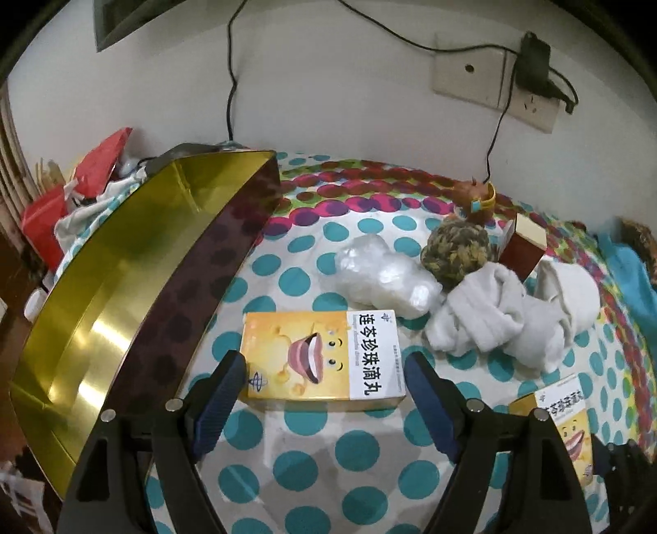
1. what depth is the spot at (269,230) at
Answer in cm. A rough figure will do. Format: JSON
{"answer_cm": 23}
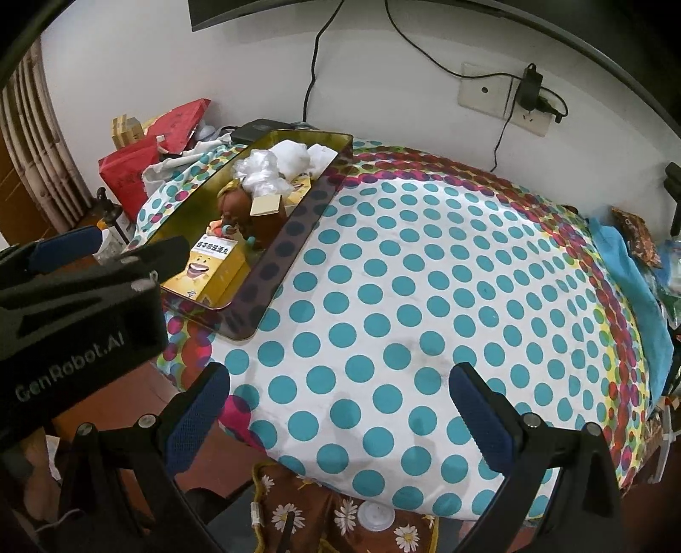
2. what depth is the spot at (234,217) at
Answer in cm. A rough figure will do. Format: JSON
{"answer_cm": 25}
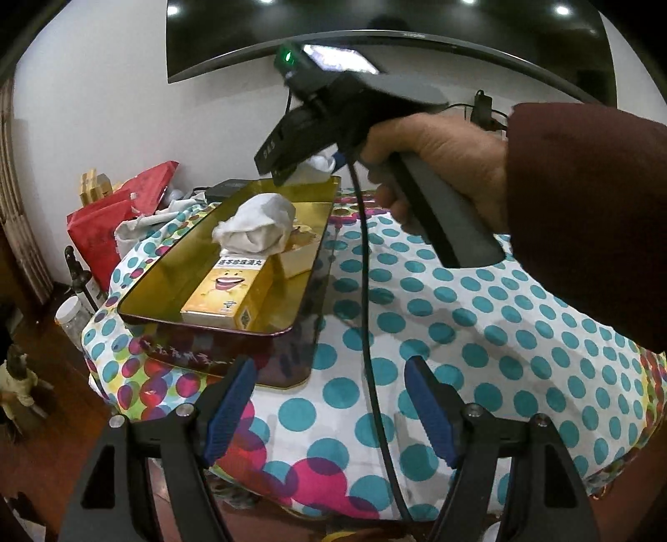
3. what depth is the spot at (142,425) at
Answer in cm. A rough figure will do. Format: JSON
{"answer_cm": 6}
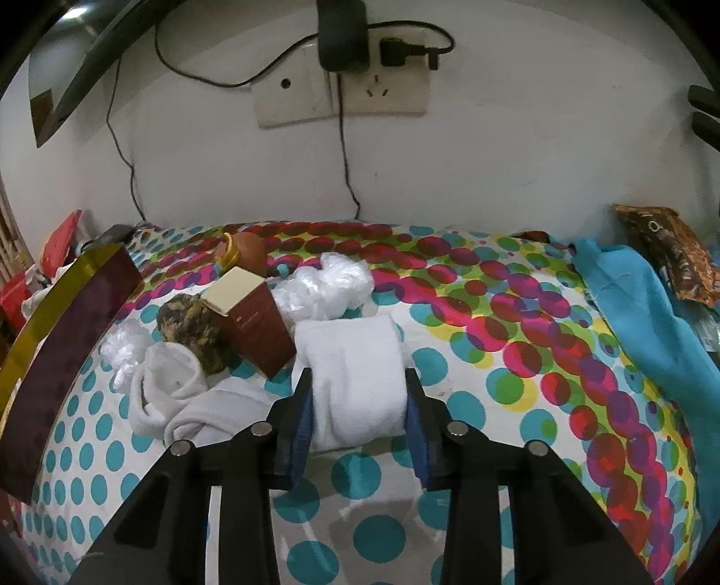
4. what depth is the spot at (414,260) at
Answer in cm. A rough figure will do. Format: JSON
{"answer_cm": 23}
